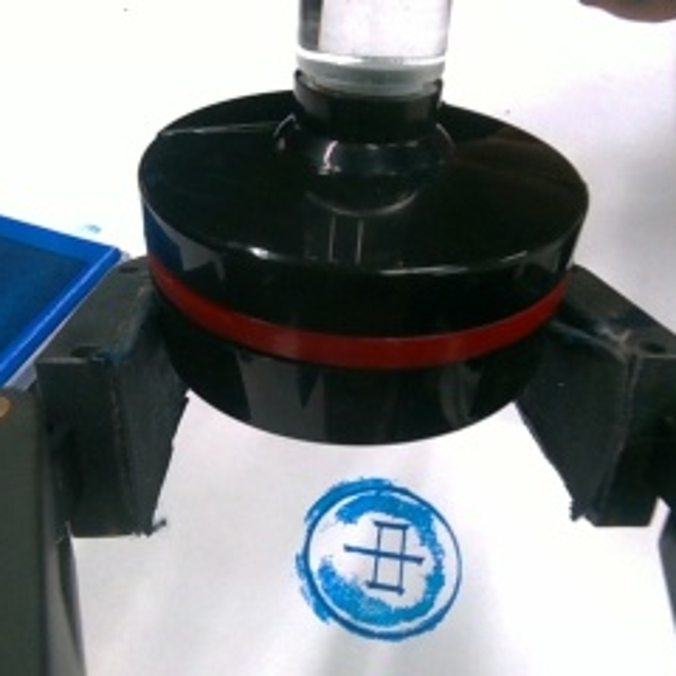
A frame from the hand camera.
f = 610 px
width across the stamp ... 4.0 cm
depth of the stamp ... 15.7 cm
